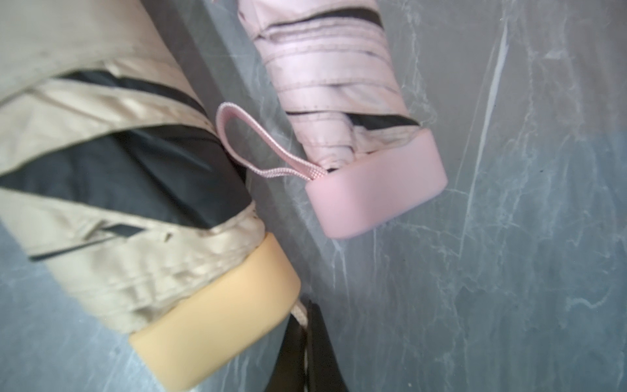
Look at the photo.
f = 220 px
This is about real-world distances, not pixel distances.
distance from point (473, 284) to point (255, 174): 0.127 meters
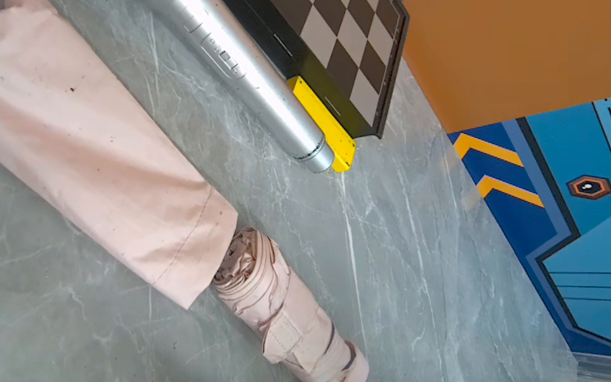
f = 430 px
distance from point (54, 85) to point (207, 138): 0.120 meters
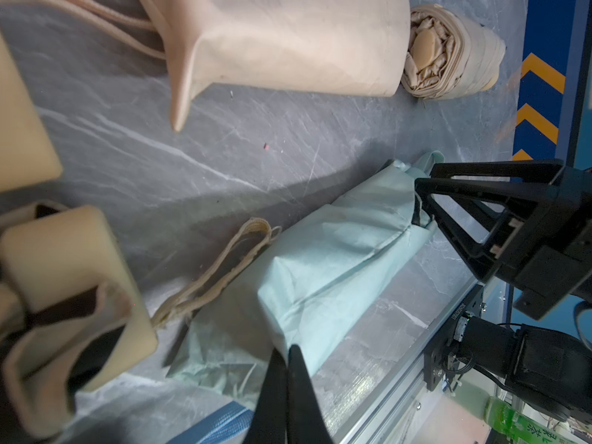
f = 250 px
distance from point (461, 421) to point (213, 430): 0.612 meters
